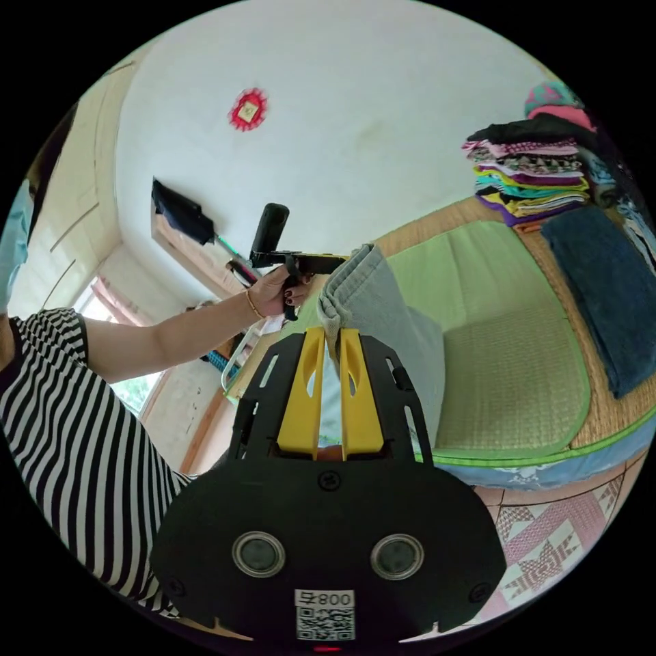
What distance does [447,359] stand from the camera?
1.319 feet

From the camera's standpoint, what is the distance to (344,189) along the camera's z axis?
0.998 meters

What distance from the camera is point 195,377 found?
11.045 ft

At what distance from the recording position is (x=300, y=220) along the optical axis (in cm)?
128.7

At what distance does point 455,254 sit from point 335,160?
879mm

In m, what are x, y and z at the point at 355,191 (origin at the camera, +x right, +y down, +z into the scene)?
(0.148, -0.871, 0.987)

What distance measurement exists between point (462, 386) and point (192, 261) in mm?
3408

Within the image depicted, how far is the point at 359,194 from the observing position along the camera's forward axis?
99.5 cm

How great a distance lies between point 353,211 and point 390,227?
10.37 inches

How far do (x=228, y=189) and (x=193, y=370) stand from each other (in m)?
3.550

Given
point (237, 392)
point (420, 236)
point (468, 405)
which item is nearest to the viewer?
point (468, 405)

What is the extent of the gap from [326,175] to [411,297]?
0.957 meters

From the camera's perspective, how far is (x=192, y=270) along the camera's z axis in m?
2.462

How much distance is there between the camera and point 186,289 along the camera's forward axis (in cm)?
294.6

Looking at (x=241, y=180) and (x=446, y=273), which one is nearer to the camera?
(x=446, y=273)

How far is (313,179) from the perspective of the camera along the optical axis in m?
0.988

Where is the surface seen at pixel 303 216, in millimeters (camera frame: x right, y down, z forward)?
(-205, -863, 1252)

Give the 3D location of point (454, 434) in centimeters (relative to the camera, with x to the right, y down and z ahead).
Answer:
(23.4, 19.1, 29.4)

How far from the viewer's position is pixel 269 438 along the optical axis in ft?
0.201

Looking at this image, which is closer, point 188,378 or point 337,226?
point 337,226

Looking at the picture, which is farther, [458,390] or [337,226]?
[337,226]

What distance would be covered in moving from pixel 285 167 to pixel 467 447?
1562 millimetres

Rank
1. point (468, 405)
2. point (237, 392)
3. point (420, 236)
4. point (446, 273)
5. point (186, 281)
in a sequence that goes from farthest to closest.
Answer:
point (186, 281), point (237, 392), point (420, 236), point (446, 273), point (468, 405)
